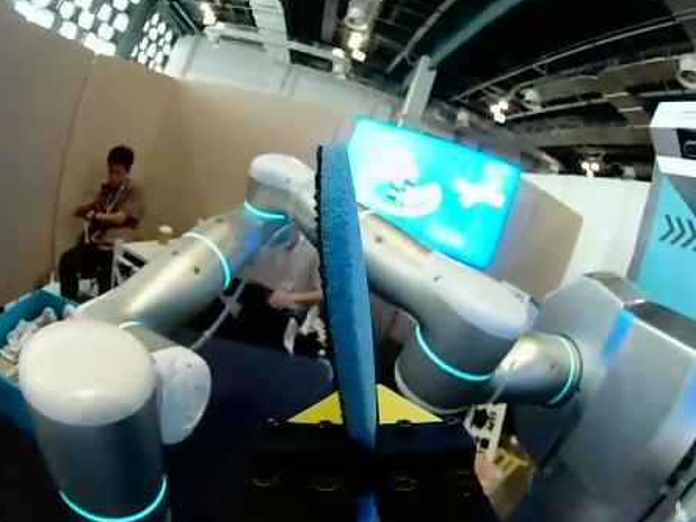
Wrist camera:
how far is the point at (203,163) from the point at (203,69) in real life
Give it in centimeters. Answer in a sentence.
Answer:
Between the point at (203,69) and the point at (203,163), the distance is 557.8 cm.
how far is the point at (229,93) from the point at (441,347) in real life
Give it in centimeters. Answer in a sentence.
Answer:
Between the point at (441,347) and the point at (229,93), the distance is 250.7 cm.
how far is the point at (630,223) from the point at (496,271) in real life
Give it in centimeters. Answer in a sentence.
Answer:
Between the point at (496,271) and the point at (630,223), the distance is 123.7 cm.
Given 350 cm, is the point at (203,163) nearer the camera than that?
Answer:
yes
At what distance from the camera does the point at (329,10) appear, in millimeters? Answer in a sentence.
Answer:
Measured from the camera, the point at (329,10) is 4513 mm away.
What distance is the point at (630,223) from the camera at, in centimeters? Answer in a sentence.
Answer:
The estimated depth of the point at (630,223) from the camera is 188.3 cm.
